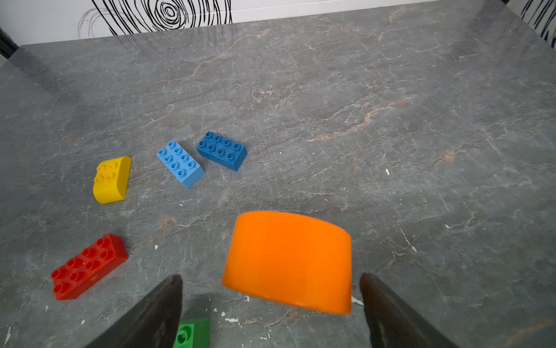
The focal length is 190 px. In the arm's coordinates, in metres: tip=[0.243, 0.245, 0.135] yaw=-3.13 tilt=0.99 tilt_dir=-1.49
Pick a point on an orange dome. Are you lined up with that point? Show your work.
Orange dome: at (289, 262)
Where the gripper would land if lowered straight down: (273, 284)
Offset right in the picture ≈ 0.008 m
Offset up in the picture ≈ 0.007 m
Picture right, in the arm's axes = (cos(yaw), sin(yaw)) = (cos(-3.13), sin(-3.13)) = (-1.000, -0.012)
Picture up, in the arm's axes = (-sin(yaw), cos(yaw)) = (0.012, -1.000)
Move = offset right × picture right + offset up × picture up = 0.008 × (-1.000, -0.012) + 0.007 × (0.012, -1.000) = (-0.008, -0.007) m
Goal = tip + move = (0.243, 0.245) + (-0.008, -0.007) = (0.235, 0.238) m
Length of the move = √((-0.008)² + (-0.007)²) = 0.011 m
Lined up (within 0.02 m)? 0.011 < 0.02, so yes
